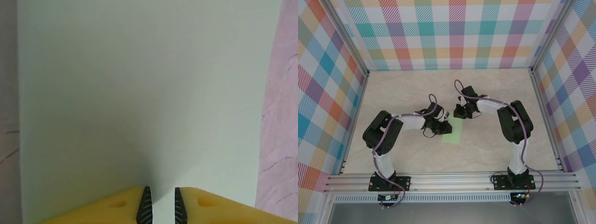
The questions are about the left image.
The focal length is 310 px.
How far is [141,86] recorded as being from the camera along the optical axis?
0.083 meters

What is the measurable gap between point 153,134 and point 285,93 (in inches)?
2.85

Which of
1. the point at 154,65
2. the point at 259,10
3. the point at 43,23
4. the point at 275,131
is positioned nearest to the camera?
the point at 43,23

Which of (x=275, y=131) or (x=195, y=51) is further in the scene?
(x=275, y=131)

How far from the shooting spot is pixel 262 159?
0.134m

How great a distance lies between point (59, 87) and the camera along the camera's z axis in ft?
0.227

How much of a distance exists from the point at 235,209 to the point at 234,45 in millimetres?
54

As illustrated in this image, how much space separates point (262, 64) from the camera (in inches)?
4.51

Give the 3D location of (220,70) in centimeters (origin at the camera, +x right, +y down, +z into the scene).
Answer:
(2.4, -1.4, 10.1)

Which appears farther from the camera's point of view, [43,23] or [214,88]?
[214,88]

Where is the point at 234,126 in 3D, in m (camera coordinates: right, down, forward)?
(0.032, 0.005, 0.115)

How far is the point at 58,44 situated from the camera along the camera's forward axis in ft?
0.217

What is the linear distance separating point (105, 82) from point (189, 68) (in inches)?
1.15

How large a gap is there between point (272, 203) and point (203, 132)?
0.243 feet

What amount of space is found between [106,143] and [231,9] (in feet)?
0.191

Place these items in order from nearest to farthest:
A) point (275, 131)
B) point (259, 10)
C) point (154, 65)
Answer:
1. point (154, 65)
2. point (259, 10)
3. point (275, 131)

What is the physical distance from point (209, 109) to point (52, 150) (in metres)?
0.053

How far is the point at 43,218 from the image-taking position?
0.077m

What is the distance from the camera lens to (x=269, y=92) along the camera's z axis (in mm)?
123

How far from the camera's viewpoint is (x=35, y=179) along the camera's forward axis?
0.238ft

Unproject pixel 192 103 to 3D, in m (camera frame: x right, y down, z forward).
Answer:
(0.014, -0.003, 0.097)

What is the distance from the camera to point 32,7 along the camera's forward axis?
61 mm

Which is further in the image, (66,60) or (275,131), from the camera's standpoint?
(275,131)
